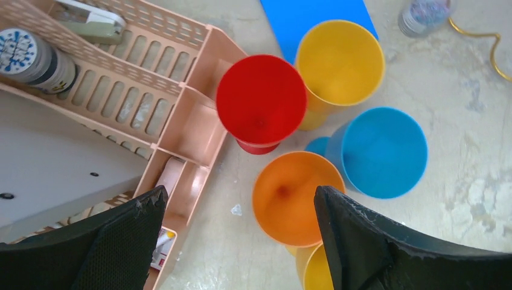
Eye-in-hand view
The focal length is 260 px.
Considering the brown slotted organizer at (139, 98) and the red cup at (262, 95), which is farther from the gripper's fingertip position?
The brown slotted organizer
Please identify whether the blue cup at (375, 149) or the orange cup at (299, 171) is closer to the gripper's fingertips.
The orange cup
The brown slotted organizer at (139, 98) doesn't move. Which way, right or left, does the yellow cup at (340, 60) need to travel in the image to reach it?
Left
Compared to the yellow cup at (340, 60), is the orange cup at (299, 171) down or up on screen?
Down
